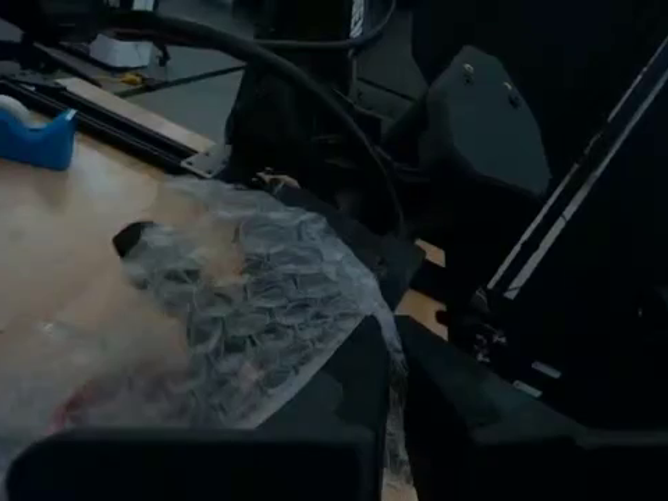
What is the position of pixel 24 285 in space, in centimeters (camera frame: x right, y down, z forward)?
(-27.3, 3.1, 40.0)

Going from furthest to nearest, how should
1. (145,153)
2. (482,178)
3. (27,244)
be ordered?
1. (145,153)
2. (27,244)
3. (482,178)

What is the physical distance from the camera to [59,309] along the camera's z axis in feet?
1.290

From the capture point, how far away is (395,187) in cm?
21.2

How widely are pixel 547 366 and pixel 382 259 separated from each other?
0.621 meters

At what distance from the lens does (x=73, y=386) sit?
1.118ft

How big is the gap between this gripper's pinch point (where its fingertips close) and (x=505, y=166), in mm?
115

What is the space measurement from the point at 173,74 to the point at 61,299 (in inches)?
127.42

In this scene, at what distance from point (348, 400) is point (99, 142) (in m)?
0.709

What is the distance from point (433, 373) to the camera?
2.86 inches

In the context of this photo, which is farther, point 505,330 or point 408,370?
point 505,330

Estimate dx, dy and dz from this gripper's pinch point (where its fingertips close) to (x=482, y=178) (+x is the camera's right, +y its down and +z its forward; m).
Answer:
(0.047, -0.049, 0.073)

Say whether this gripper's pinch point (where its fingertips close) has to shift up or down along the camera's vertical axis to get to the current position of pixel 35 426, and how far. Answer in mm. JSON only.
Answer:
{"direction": "down", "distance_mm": 99}

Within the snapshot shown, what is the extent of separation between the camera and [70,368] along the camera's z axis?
0.352m

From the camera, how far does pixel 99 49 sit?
2777mm

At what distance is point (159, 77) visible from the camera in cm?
307.5

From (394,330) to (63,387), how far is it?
13.20 inches

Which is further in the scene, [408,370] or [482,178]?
[482,178]

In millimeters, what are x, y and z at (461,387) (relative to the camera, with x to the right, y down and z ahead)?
(19, 21, 67)

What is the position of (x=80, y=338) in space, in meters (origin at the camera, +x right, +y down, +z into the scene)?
(-0.211, 0.074, 0.377)

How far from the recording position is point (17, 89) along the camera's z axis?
25.71 inches

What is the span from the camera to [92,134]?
0.666 meters

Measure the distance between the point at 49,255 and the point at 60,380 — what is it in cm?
15.5

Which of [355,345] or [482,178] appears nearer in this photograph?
[355,345]

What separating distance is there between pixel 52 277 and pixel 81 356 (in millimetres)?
100

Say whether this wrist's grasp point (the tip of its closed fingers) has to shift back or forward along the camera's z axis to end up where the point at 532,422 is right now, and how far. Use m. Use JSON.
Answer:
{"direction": "back", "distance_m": 0.052}

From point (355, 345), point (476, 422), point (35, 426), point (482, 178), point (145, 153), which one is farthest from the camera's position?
point (145, 153)
